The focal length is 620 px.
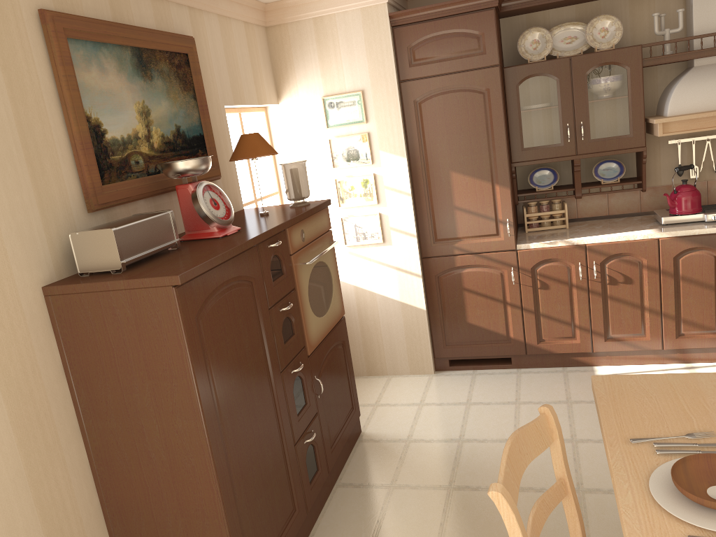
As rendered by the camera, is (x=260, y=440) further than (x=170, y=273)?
Yes

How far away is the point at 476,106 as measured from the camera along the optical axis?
3716 mm

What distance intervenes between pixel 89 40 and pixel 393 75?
1.94 metres

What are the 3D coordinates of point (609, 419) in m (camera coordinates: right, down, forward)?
(0.73, 0.44, 1.79)

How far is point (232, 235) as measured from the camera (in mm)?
2468

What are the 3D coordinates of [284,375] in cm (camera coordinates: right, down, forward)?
(-31, 44, 257)

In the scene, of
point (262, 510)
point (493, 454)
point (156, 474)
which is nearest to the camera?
point (156, 474)

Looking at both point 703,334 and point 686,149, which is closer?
point 703,334

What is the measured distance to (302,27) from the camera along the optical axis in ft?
12.5

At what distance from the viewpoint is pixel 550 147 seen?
3.94 m

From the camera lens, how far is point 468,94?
371cm

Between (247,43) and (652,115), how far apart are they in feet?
8.54

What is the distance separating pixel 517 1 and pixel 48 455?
136 inches

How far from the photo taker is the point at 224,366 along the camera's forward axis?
211 centimetres

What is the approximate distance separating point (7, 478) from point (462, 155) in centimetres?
291

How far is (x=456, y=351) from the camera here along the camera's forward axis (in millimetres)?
4146

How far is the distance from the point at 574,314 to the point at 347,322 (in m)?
1.48

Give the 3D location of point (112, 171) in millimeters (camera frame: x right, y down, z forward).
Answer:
(-924, -365, 2339)

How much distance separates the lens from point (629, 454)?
161cm

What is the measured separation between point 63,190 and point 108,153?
268mm

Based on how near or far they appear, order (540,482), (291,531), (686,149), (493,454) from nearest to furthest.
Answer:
1. (291,531)
2. (540,482)
3. (493,454)
4. (686,149)

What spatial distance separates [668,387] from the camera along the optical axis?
6.33 feet

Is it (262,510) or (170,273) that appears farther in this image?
(262,510)
